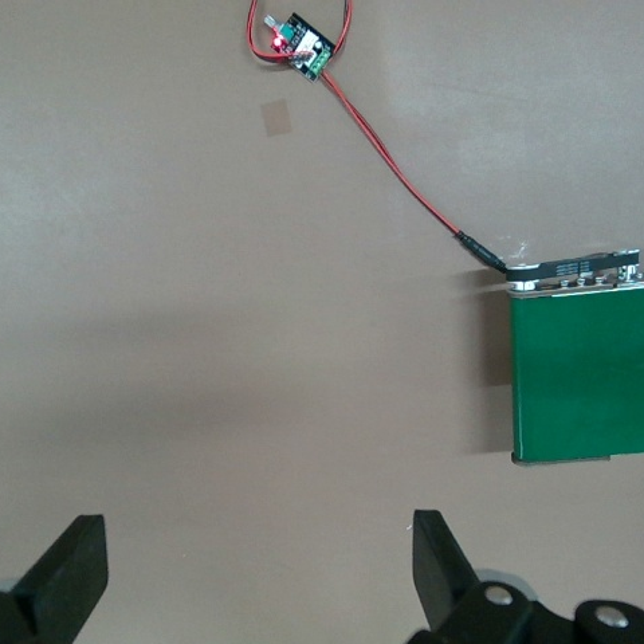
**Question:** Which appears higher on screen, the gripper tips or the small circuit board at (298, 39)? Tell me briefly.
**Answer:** In the frame, the small circuit board at (298, 39) appears higher than the gripper tips.

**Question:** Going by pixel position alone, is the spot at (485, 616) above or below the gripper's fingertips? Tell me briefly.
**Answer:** In the 2D image, the spot at (485, 616) is below the gripper's fingertips.

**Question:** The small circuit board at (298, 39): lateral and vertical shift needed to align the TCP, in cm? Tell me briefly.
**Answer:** 1.3 cm right and 29.0 cm up in the gripper's frame.

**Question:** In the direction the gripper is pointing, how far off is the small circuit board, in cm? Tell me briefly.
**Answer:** 31.9 cm ahead.

